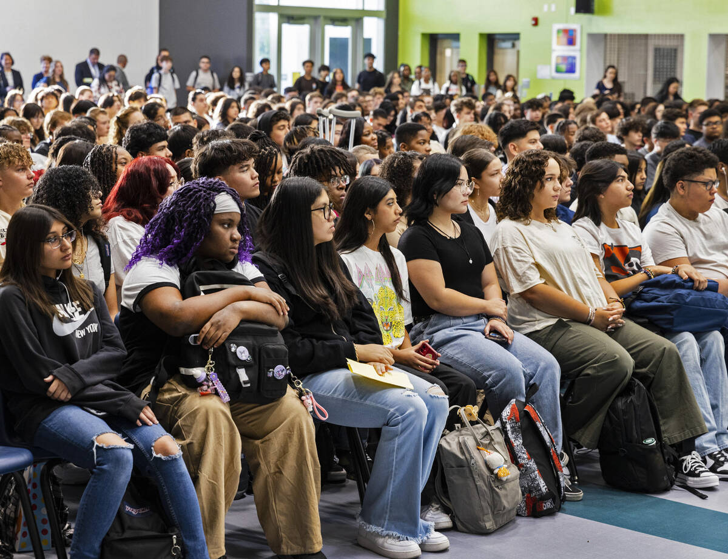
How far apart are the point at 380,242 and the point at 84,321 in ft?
4.60

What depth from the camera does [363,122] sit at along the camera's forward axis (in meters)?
7.39

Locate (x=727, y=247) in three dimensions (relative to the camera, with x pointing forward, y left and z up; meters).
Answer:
(4.99, -1.92, 0.17)

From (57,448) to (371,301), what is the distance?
1.45 metres

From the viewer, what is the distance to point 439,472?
142 inches

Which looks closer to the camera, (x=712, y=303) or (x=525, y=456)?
(x=525, y=456)

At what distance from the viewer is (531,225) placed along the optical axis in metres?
4.38

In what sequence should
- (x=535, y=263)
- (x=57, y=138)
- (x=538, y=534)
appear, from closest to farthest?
(x=538, y=534), (x=535, y=263), (x=57, y=138)

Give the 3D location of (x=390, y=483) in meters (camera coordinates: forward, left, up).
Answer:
(3.29, -0.09, -0.71)

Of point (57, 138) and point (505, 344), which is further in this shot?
point (57, 138)

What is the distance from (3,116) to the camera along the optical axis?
8531mm

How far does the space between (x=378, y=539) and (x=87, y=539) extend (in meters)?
1.03

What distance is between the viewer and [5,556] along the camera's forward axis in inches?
122

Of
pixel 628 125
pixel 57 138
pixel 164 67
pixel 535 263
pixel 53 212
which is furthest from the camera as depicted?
pixel 164 67

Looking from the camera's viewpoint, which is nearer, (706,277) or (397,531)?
(397,531)

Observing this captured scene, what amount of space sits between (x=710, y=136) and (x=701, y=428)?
20.7ft

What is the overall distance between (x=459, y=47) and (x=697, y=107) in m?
11.4

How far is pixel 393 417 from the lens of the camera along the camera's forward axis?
331cm

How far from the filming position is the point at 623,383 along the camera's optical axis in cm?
409

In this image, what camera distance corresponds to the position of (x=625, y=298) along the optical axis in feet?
15.2

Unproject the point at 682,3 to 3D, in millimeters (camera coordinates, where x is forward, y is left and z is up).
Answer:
(19156, -6458, 5602)

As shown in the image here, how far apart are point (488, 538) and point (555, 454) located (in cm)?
51

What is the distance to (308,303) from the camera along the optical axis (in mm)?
3391
